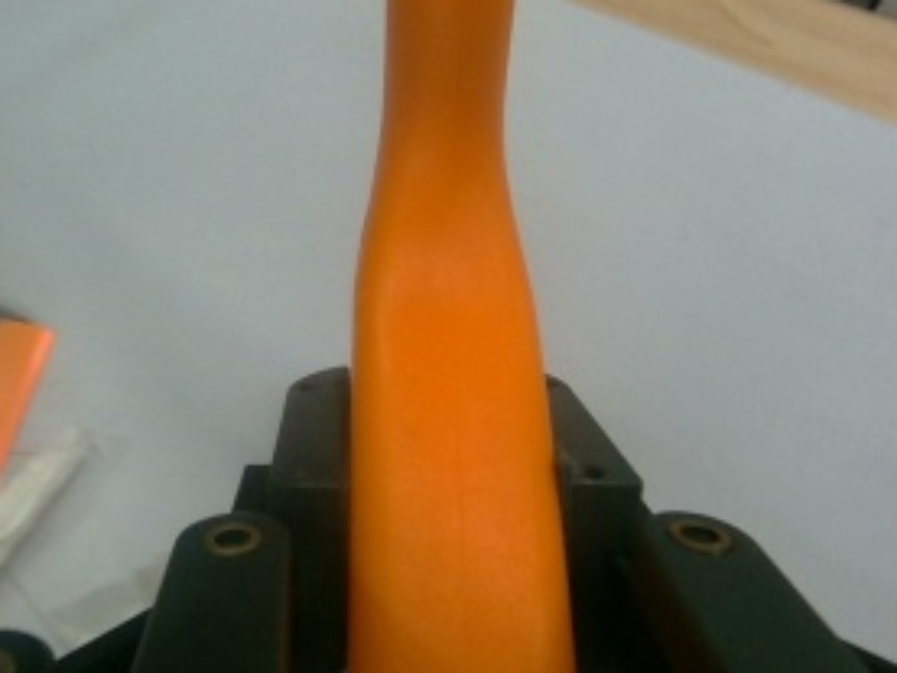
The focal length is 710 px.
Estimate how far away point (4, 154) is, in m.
0.27
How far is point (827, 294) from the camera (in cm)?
20.9
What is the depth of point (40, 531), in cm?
18.5
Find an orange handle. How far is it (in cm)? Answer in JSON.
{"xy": [463, 664], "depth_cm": 6.9}
